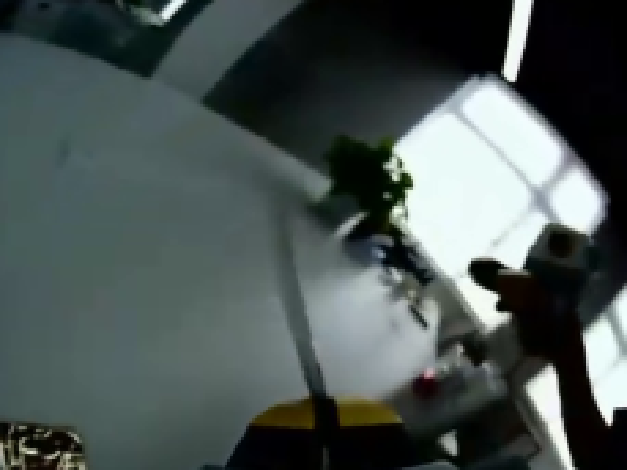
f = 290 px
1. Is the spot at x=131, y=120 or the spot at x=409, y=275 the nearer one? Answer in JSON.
{"answer": "spot at x=131, y=120"}
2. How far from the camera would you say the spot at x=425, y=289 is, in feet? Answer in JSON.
{"answer_ft": 4.9}
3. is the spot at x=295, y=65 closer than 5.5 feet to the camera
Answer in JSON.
{"answer": false}
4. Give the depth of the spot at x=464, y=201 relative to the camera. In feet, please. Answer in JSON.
{"answer_ft": 6.7}
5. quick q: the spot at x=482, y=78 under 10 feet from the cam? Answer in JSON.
{"answer": true}
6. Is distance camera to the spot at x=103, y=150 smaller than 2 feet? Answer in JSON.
{"answer": true}
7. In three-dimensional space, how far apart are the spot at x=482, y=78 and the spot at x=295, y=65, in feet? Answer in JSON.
{"answer_ft": 5.8}
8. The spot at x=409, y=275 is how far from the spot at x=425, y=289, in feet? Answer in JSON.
{"answer_ft": 1.9}
